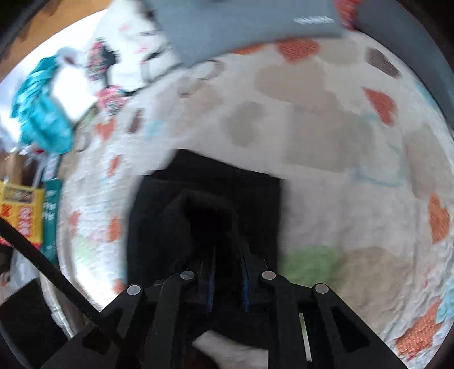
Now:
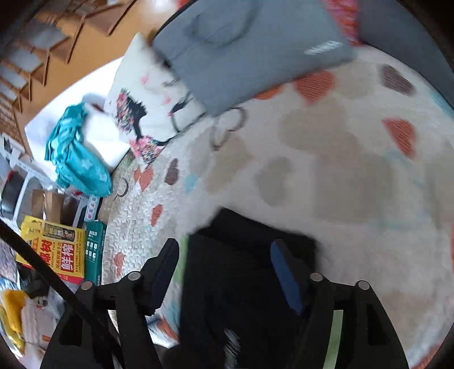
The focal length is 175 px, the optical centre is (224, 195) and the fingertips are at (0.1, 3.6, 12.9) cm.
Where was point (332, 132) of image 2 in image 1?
[310, 89]
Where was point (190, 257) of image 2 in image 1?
[139, 199]
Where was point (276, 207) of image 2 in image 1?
[243, 148]
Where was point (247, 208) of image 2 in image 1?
[211, 149]
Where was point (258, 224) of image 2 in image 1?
[222, 164]
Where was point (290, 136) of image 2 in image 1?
[266, 86]
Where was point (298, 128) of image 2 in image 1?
[275, 80]
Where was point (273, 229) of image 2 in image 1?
[237, 168]
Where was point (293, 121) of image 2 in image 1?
[270, 74]
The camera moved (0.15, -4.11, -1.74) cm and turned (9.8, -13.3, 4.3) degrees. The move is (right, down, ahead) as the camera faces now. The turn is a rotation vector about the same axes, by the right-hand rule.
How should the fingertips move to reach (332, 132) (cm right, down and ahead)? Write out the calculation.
Match in image 1: (310, 89)
Lens distortion: too large to triangulate
Depth by eye ≈ 20.0 cm
Right of the camera ≈ 15.2 cm
Down from the camera ≈ -8.8 cm
From the fingertips = (right, down, depth) - fingertips = (15.2, -8.8, 20.0) - (0.1, 3.6, 12.9) = (15.1, -12.4, 7.1) cm
If I closed now, would that point be between the fingertips? no
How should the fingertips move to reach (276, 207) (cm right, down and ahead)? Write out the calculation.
Match in image 1: (243, 148)
Lens distortion: too large to triangulate
Depth by eye ≈ 22.4 cm
Right of the camera ≈ 6.8 cm
Down from the camera ≈ 1.6 cm
From the fingertips = (right, down, depth) - fingertips = (6.8, 1.6, 22.4) - (0.1, 3.6, 12.9) = (6.7, -2.0, 9.5) cm
If I closed now, would that point be between the fingertips? no
